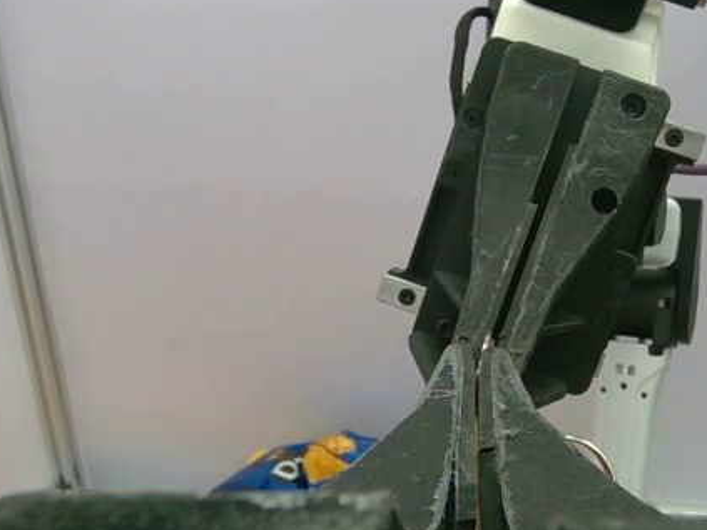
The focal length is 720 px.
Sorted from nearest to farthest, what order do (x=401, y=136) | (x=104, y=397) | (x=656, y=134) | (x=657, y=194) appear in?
1. (x=656, y=134)
2. (x=657, y=194)
3. (x=401, y=136)
4. (x=104, y=397)

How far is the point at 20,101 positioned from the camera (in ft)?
3.261

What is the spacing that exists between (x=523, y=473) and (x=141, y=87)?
0.929 meters

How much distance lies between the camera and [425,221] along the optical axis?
24.5 cm

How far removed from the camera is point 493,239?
188mm

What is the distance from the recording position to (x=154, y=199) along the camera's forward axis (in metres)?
0.977

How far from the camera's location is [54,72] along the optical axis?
3.178 feet

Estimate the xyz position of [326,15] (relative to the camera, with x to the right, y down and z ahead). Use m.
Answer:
(-0.026, -0.283, 0.843)

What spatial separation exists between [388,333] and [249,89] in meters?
0.340

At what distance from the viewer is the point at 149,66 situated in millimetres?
928

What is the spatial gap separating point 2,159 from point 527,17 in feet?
3.014

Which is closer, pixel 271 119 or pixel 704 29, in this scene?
pixel 704 29

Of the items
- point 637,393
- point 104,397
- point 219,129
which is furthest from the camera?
point 104,397

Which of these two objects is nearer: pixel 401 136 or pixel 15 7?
pixel 401 136

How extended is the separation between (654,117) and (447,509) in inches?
6.57

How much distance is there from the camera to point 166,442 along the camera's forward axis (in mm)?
1078

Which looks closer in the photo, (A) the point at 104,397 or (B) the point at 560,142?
(B) the point at 560,142

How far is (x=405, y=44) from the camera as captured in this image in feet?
2.702

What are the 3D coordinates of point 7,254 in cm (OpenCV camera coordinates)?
(-44.5, -1.3, 104.0)

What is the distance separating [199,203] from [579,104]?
79.0cm

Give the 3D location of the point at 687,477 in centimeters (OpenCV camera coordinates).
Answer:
(42.4, 27.1, 85.7)

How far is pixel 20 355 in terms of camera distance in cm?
106.6

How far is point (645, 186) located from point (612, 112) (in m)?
0.032
